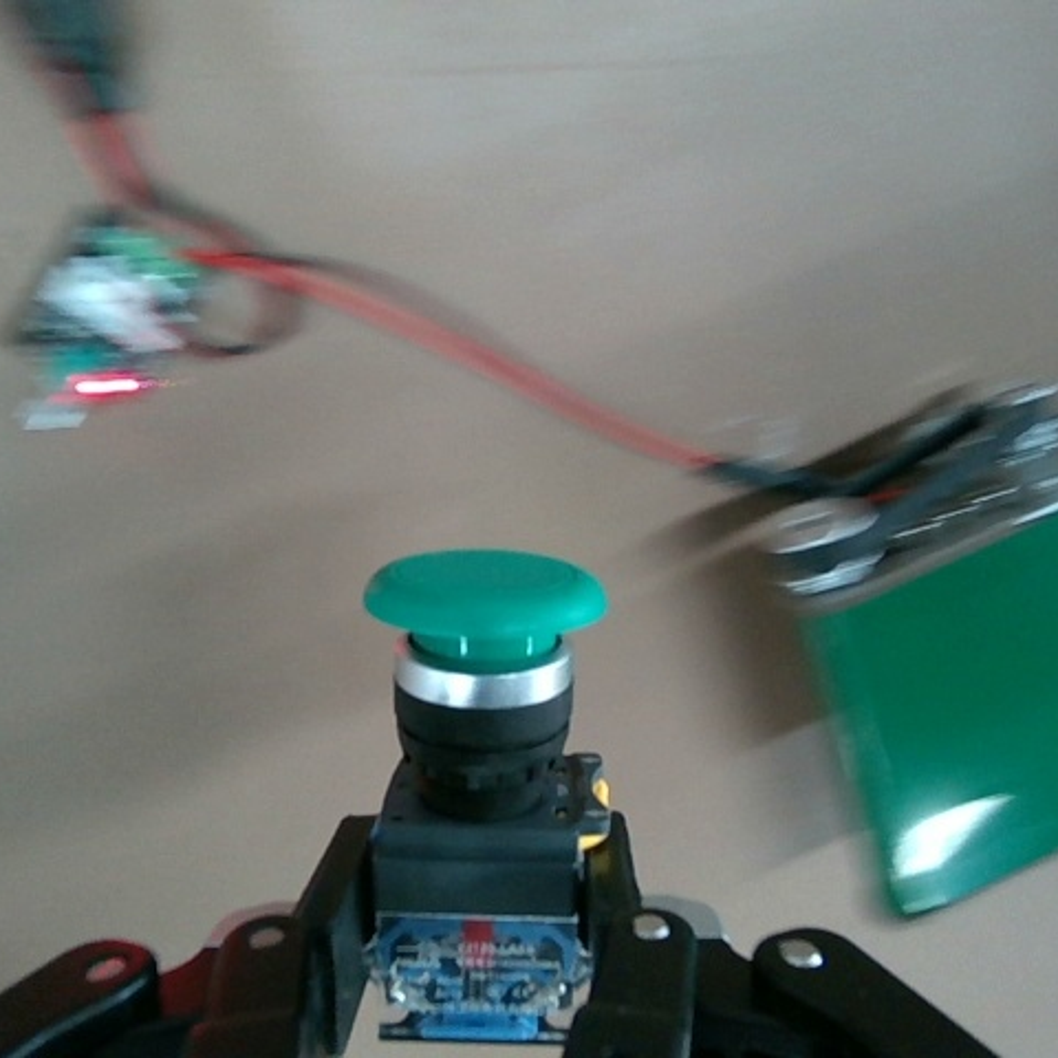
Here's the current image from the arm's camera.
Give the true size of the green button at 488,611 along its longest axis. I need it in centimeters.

3.7 centimeters

